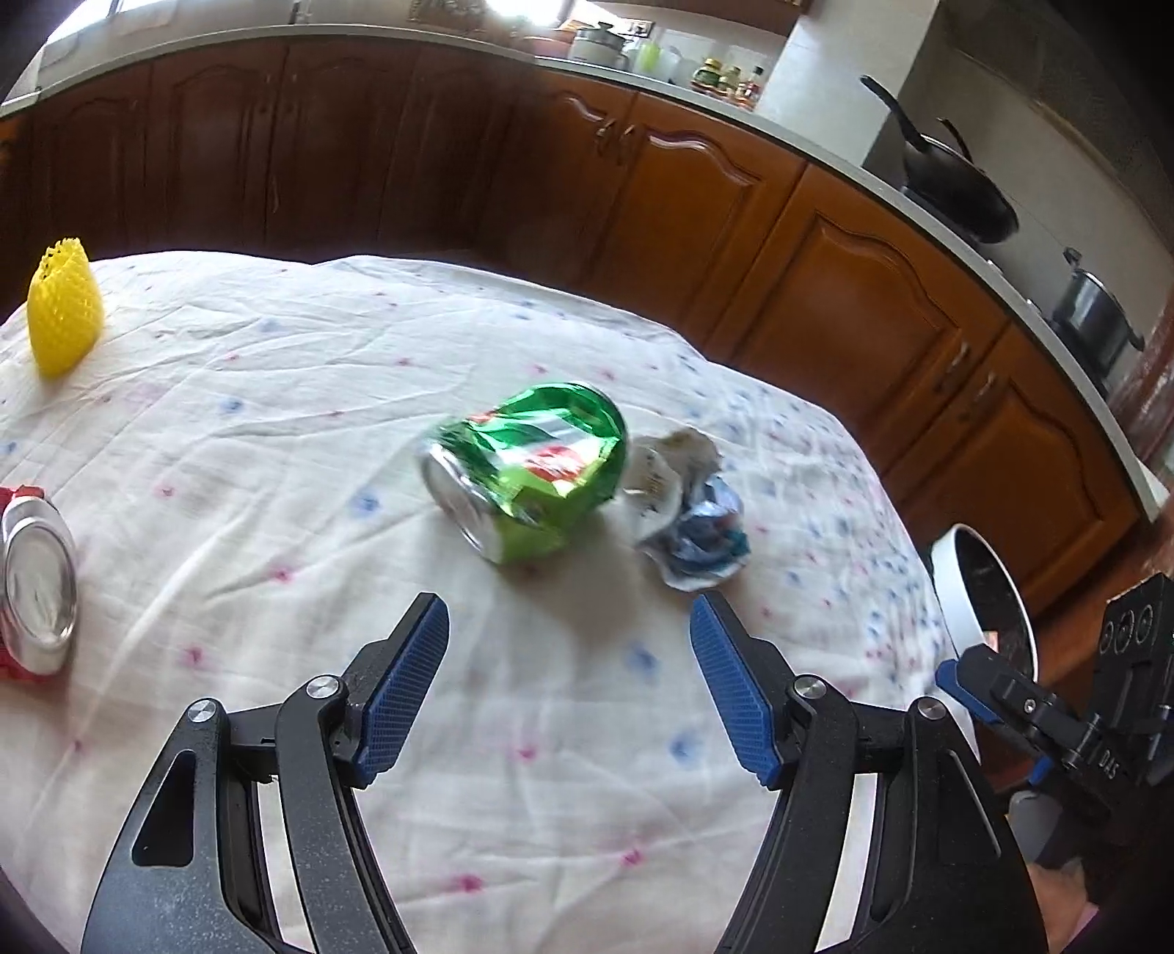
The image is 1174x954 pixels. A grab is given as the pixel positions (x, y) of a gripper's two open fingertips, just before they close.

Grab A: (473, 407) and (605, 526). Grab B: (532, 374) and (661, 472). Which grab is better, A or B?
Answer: A

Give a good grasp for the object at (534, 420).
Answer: [[453, 421], [588, 547]]

